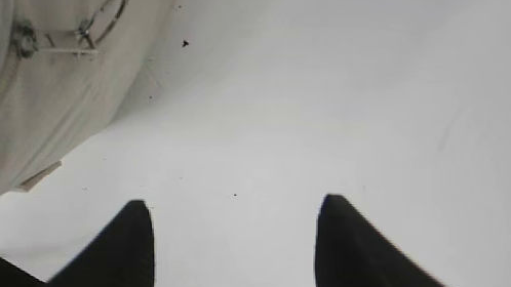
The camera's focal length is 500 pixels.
Query: For the zipper near (x=64, y=38) to be kept by the crop, which half of the frame should be trimmed off, right or left? Format: JSON
Result: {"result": "right"}
Query: If the gripper sweeps from the far left of the camera view to the far right, does it pass the zipper near (x=64, y=38) after or before passing its current position? Format: JSON
Result: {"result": "before"}
